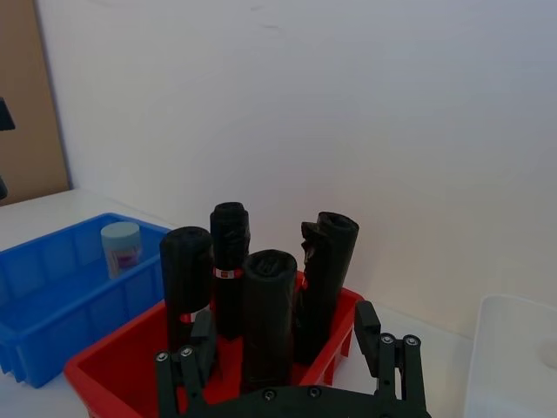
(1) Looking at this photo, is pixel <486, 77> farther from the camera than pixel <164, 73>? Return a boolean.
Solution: false
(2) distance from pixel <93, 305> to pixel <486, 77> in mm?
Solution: 470 mm
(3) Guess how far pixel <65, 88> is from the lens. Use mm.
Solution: 743 mm
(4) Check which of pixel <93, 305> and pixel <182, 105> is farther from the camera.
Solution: pixel <182, 105>
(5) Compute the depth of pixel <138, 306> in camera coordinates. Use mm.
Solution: 425 mm
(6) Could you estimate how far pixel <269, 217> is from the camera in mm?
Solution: 545 mm
